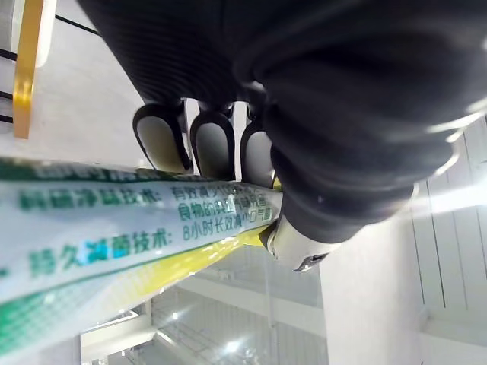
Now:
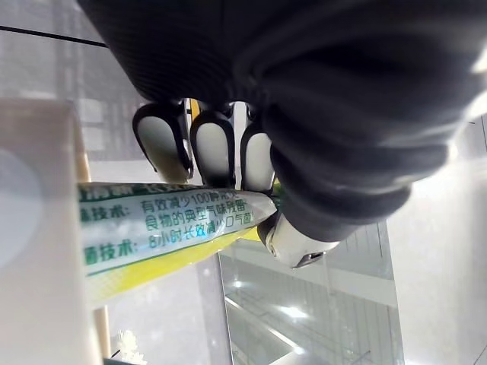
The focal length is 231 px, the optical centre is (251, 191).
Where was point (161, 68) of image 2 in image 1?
on the gripper
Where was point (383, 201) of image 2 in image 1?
on the gripper
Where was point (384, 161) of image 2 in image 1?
on the gripper
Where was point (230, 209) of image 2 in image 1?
moved
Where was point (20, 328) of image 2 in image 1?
out of view
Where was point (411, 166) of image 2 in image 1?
on the gripper
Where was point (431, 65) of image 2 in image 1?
on the gripper
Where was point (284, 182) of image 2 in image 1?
on the gripper
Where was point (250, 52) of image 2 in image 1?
on the gripper
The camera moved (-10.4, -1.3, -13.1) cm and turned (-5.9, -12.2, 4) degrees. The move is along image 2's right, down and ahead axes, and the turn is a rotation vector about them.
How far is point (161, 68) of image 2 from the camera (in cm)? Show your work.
In image 1: it moves with the camera, so can't triangulate
Estimated depth ≈ 7.0 cm
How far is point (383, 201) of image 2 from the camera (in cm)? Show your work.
In image 1: it moves with the camera, so can't triangulate
Estimated depth ≈ 7.6 cm
